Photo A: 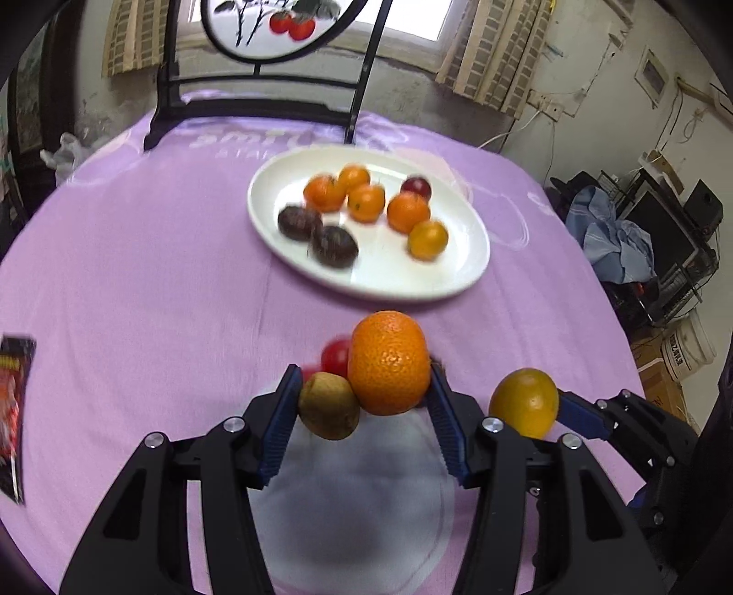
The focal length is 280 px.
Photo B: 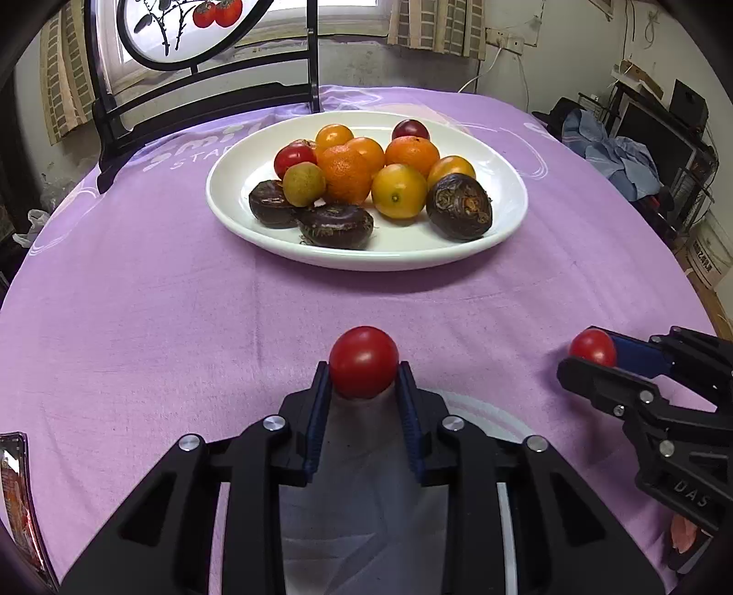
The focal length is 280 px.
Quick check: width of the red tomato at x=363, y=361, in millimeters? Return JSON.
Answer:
{"estimate_mm": 28}
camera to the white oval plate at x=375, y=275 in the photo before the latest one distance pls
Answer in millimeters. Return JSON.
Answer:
{"estimate_mm": 245}
